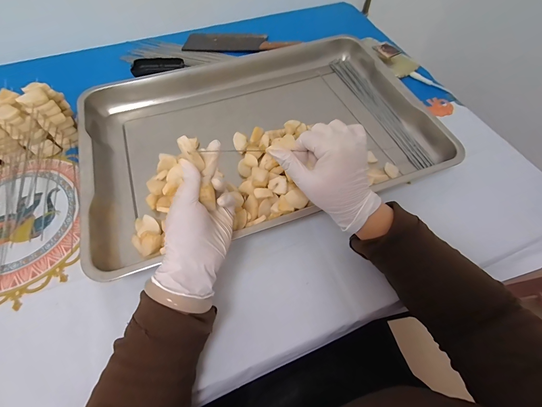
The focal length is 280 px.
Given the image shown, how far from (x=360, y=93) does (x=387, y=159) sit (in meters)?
0.170

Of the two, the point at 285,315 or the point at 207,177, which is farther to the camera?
the point at 285,315

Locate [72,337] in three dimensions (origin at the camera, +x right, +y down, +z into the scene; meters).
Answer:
(-0.255, 0.172, 0.355)

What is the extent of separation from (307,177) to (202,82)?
1.291ft

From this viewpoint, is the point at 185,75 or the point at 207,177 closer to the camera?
the point at 207,177

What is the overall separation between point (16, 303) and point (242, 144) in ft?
1.299

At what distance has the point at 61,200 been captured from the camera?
0.452m

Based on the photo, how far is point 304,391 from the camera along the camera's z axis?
378 mm

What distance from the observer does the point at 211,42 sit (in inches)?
27.34

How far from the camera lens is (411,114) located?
0.512 m

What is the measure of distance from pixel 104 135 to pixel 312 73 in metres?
0.451

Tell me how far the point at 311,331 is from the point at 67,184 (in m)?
0.456

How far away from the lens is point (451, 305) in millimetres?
317

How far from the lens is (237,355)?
34.2cm

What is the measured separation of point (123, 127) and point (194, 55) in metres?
0.264

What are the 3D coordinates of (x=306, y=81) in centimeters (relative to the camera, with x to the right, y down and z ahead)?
(7.9, -26.8, 60.8)

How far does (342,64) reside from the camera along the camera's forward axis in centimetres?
62.6

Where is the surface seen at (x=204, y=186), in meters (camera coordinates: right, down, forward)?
(-0.077, -0.020, 0.318)

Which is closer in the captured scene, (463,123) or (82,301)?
(82,301)

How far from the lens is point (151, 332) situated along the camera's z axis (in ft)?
0.856

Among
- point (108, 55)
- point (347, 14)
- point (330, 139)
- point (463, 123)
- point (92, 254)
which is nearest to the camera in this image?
point (330, 139)

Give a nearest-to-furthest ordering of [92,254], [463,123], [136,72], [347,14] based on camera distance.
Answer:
[92,254], [463,123], [136,72], [347,14]

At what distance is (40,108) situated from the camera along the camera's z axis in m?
0.438
